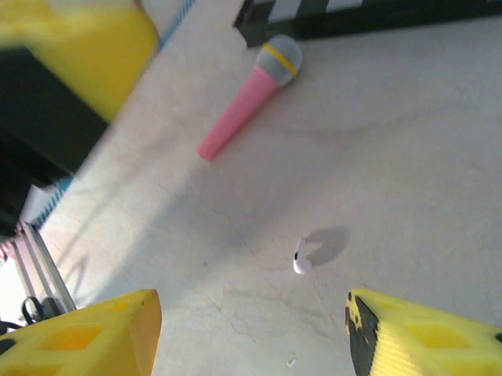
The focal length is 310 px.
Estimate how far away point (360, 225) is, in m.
0.28
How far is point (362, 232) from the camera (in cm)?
27.3
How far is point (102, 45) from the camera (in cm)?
10.0
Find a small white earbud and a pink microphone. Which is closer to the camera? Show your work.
Small white earbud: at (302, 264), depth ~ 28.2 cm
Pink microphone: at (279, 56), depth ~ 35.1 cm
Comparison: 28.2 < 35.1
Closer: small white earbud
